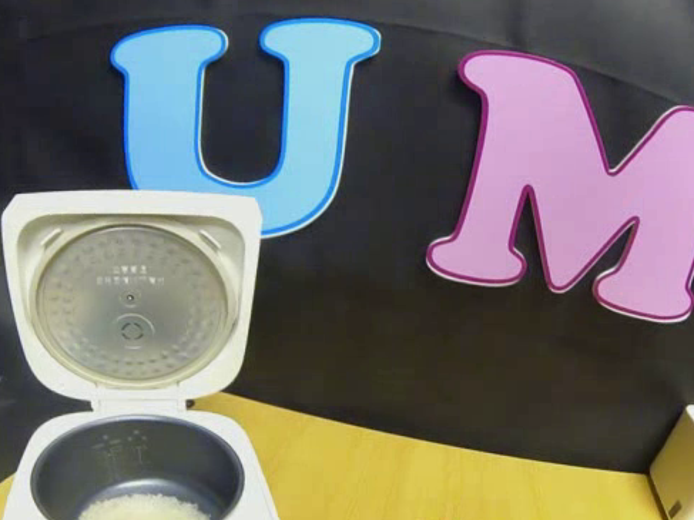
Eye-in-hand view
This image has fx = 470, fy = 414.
> How far is it from point [282, 222] over to point [476, 459]?
A. 50.8 cm
B. 11.7 cm
C. 24.3 cm
A. 50.8 cm
> Which one's further back, point [476, 459] or point [282, 222]?
A. point [476, 459]
B. point [282, 222]
A. point [476, 459]
> How far away does point [439, 291] sit from the point where this was shot?
A. 54.5 cm
B. 107.9 cm
A. 54.5 cm
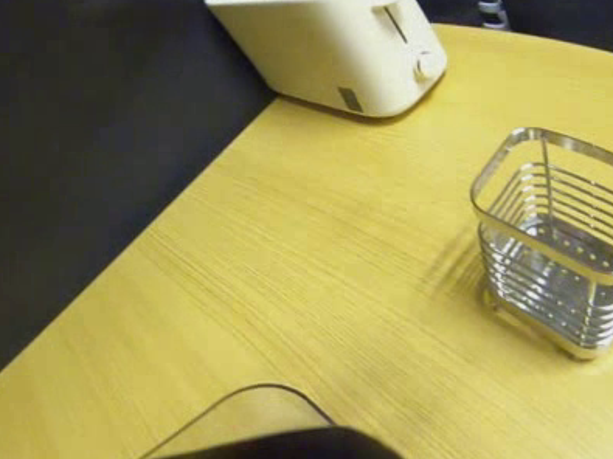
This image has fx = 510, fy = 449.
> How far is it from point [404, 193] over to point [261, 135]?
A. 45.3 cm
B. 192.0 cm
C. 93.2 cm
D. 22.0 cm
D. 22.0 cm
> Which one's further back, point [394, 427] or point [370, 207]?
A. point [394, 427]
B. point [370, 207]
B. point [370, 207]
> How far away does point [466, 183] sit from the point where this was shot?
A. 167.8 cm
B. 42.2 cm
C. 66.9 cm
D. 105.9 cm
B. 42.2 cm
